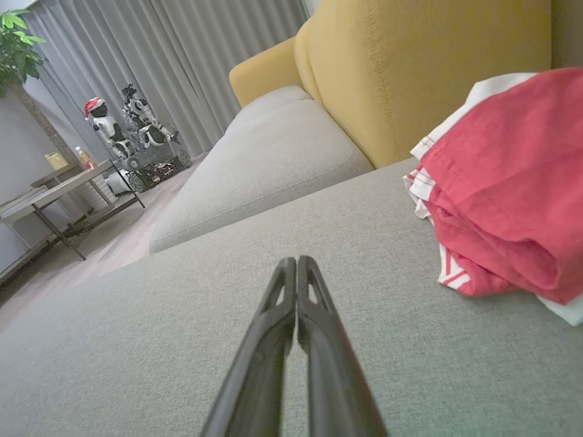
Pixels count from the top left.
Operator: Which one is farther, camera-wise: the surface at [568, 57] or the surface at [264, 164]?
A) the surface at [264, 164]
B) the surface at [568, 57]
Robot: A
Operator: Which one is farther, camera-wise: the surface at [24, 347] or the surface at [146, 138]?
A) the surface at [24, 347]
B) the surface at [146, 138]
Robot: B
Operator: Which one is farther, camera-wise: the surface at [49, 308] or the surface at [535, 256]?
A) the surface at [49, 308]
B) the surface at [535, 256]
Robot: A
